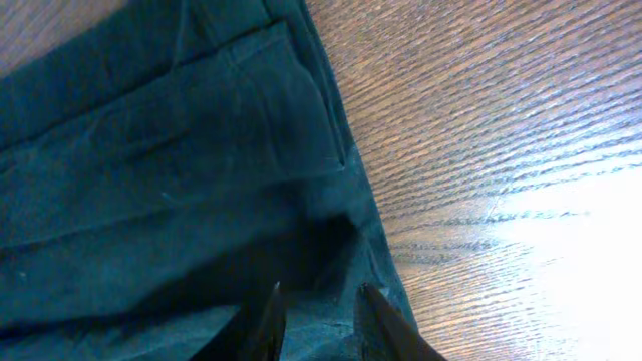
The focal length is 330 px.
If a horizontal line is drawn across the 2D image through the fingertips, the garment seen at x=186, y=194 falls above it.
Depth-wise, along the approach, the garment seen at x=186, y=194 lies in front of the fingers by 0.06 meters.
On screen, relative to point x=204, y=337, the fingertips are higher.
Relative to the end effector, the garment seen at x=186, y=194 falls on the left.
